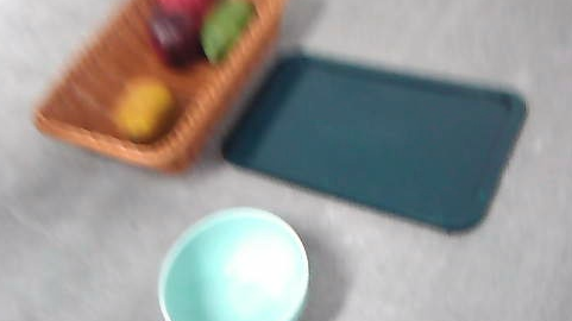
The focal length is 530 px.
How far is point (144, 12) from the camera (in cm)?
64.5
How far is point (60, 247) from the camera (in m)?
0.543
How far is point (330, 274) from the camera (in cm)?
46.1
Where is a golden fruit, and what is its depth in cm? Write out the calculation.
Position in the image: (143, 108)
Edge pixels: (121, 96), (168, 127)
Apparent size = √((168 - 121)² + (127 - 96)²) = 56 px
Physical size ≈ 5.9 cm
Distance from the camera = focal length × physical size / apparent size = 530 × 5.9 / 56 = 55.8 cm
